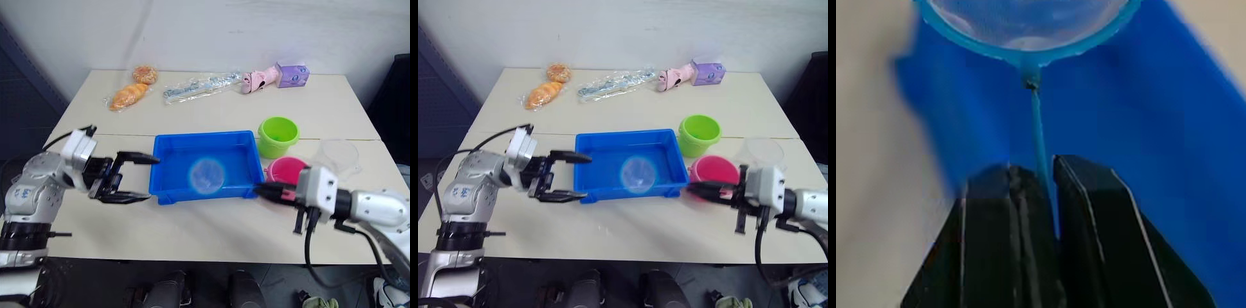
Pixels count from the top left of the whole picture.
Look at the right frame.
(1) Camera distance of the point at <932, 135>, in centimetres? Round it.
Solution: I'd estimate 31 cm.
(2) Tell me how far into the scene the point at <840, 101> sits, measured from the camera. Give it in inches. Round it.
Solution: Estimated at 12 in.
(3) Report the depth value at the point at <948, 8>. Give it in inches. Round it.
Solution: Estimated at 6 in.
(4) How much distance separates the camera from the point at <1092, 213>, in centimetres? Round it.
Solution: The depth is 7 cm.
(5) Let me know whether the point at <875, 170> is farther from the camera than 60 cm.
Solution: No.
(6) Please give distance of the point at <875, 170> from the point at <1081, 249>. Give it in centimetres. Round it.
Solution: About 24 cm.
